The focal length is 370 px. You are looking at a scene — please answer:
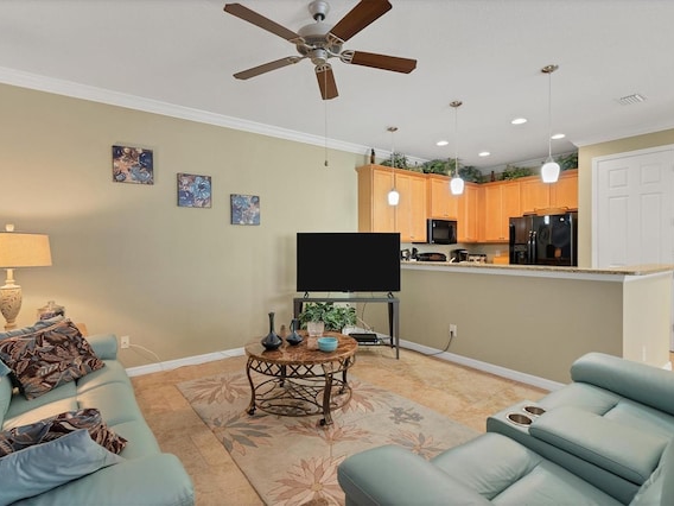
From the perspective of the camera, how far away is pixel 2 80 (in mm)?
3012

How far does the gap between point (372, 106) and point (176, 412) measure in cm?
333

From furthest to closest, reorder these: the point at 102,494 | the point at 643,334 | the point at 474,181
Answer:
the point at 474,181 > the point at 643,334 > the point at 102,494

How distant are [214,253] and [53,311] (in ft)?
5.09

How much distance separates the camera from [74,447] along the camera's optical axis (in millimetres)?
1005

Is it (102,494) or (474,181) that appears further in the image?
(474,181)

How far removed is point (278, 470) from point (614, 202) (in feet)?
16.8

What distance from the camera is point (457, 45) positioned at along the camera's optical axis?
2.67 meters

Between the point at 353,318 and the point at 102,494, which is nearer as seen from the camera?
the point at 102,494

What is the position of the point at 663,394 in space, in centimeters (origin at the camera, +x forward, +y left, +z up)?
(173, -153, -66)

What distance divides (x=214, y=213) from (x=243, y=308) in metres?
1.15

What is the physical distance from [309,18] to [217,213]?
235 centimetres

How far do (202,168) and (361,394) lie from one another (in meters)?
2.85

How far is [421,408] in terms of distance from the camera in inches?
113

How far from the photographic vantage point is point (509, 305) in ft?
11.6

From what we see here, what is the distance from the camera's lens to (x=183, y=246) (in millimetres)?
3907

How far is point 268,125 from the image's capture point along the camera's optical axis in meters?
4.39

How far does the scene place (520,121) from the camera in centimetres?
428

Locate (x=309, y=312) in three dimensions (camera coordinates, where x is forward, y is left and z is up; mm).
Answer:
(4427, 338, -721)

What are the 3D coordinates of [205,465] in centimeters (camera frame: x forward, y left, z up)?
(217, 78, -125)

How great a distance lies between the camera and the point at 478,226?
6721 mm

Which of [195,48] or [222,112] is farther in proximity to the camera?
[222,112]

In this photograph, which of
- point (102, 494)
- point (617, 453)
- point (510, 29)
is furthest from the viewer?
point (510, 29)
